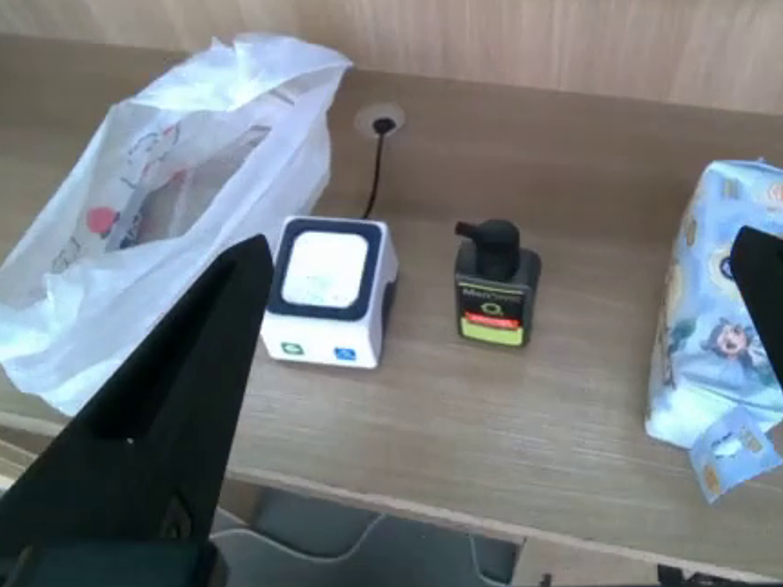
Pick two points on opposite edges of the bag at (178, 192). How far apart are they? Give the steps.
Physical size ≈ 36.4 cm
Edges: (11, 378), (312, 45)
Size in pixels = √((312 − 11)² + (378 − 45)²) = 449 px
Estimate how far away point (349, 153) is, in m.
0.65
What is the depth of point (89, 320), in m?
0.43
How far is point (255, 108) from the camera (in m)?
0.54
